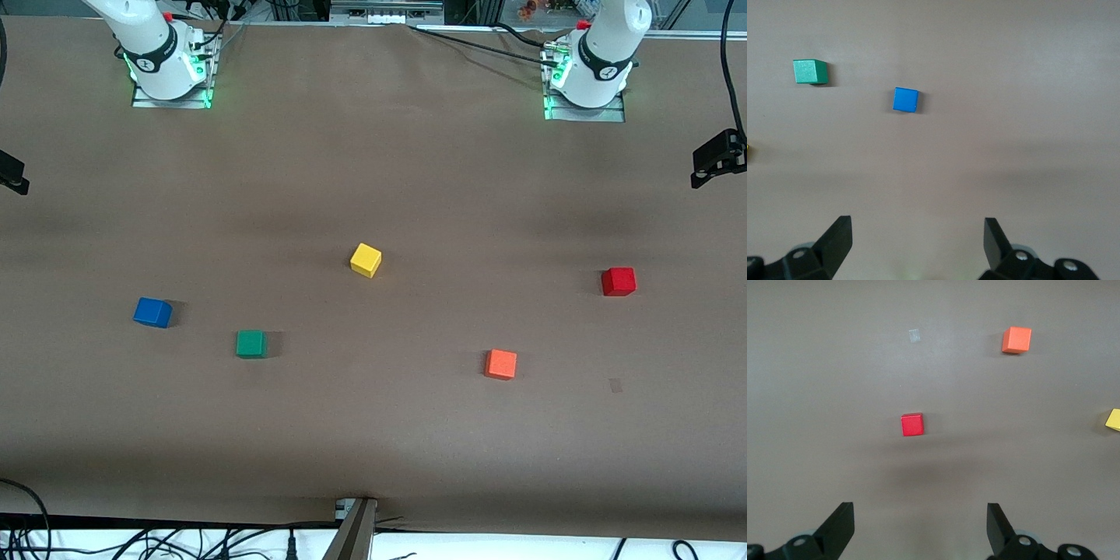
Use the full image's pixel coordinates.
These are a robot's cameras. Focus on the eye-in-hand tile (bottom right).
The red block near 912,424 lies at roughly 54.3 centimeters from the camera.
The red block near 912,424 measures 5.3 centimeters across.
